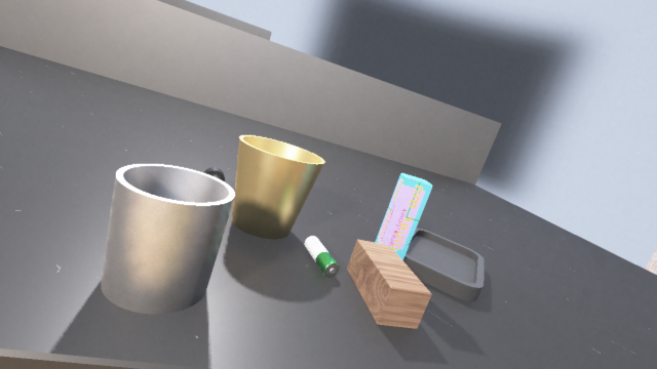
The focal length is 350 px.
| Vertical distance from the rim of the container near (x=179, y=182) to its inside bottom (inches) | 2.6 inches |
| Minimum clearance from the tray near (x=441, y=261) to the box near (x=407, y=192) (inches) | 0.3 inches |
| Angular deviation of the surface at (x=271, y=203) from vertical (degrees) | 9° |
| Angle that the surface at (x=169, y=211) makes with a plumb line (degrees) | 1° |
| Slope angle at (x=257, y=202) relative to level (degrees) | 81° |
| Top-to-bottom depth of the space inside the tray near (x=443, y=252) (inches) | 0.3 inches |
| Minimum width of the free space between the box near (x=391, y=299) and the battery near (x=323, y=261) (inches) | 0.6 inches |
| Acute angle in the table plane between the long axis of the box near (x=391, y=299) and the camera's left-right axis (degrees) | 75° |
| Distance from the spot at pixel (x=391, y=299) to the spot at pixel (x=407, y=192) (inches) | 4.2 inches |
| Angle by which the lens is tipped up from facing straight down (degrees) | 77° |
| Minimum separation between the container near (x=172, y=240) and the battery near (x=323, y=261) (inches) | 3.8 inches |
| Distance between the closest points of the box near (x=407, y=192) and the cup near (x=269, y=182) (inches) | 2.9 inches |
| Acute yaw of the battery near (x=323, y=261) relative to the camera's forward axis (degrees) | 29° |
